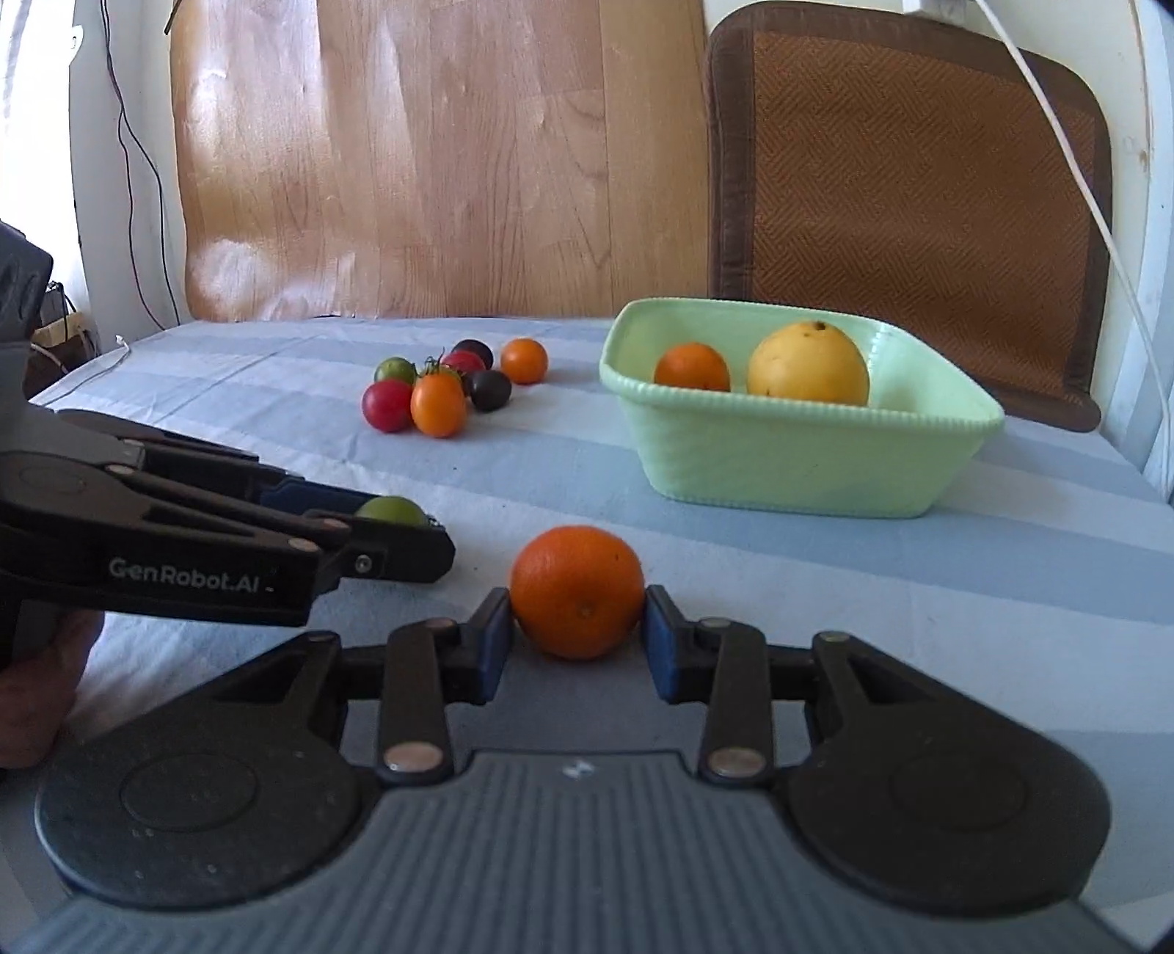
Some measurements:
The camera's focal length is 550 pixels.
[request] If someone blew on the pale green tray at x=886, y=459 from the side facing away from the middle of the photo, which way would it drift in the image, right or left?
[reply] Left
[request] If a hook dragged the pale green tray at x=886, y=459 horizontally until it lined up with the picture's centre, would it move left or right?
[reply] Left
